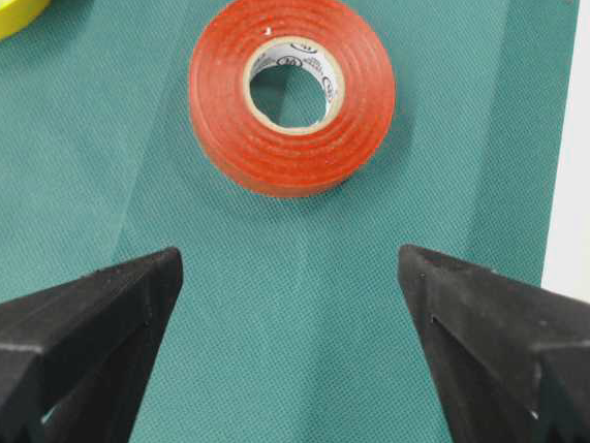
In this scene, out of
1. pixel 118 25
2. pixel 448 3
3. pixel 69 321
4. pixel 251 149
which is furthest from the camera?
pixel 448 3

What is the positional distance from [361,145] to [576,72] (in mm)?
105

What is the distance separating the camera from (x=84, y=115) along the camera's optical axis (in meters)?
0.243

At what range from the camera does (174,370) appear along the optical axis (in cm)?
23.1

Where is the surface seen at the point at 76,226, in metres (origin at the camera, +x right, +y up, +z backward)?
(-0.077, -0.002, -0.235)

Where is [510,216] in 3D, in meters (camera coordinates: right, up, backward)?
(0.083, 0.002, -0.261)

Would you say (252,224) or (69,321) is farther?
(252,224)

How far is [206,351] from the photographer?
0.767 ft

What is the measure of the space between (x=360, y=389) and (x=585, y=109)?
0.478 ft

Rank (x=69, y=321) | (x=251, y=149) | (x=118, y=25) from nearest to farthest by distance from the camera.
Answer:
(x=69, y=321)
(x=251, y=149)
(x=118, y=25)

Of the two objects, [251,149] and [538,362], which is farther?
[251,149]

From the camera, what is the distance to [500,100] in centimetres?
26.9

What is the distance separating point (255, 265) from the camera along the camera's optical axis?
0.794 feet

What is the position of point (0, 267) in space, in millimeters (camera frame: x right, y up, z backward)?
(-101, -16, -228)

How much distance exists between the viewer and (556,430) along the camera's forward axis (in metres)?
0.083

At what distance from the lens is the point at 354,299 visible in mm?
245

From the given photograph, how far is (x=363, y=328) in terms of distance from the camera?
0.800 feet

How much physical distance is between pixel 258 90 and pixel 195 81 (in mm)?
31

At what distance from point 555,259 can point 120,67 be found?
0.591 feet

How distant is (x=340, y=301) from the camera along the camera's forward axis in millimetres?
244

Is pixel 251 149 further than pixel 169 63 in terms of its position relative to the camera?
No

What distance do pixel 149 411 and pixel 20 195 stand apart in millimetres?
88

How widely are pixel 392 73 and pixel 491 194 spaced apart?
62mm
